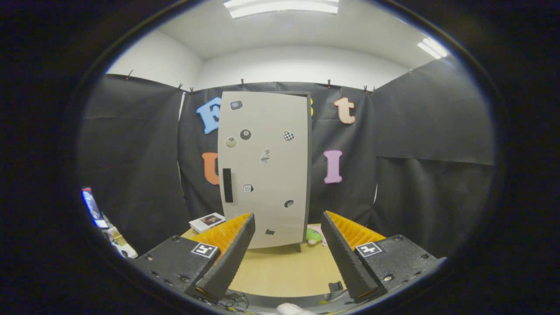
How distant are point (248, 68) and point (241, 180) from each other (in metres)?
1.335

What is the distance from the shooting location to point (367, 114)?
1.070m

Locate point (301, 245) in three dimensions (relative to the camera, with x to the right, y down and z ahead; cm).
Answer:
(10.6, 59.5, 76.0)

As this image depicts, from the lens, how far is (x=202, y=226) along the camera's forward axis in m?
0.711

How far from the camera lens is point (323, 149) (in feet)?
3.711

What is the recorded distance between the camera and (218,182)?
1151 millimetres

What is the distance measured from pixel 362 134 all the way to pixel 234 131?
106.0 centimetres

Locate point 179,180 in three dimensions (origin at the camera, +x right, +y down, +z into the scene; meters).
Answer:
(-1.053, 0.193, 1.156)

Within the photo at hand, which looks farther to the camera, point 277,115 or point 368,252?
point 277,115

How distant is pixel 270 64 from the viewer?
43.49 inches

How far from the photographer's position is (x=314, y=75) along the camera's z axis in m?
1.085

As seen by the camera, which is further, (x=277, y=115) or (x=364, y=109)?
(x=364, y=109)

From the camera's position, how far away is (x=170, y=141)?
1.045m

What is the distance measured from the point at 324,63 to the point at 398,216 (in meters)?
1.720

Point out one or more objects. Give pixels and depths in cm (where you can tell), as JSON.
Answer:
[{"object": "wooden table", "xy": [280, 271]}, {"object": "small booklet", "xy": [206, 222], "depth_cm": 77.6}, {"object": "dark handle", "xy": [227, 185], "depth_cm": 54.5}, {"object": "pale shoe cabinet", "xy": [264, 168], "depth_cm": 56.3}]

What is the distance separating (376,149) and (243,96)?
1155 millimetres

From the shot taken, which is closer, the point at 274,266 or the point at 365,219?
the point at 274,266

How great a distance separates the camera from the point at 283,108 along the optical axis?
0.555m
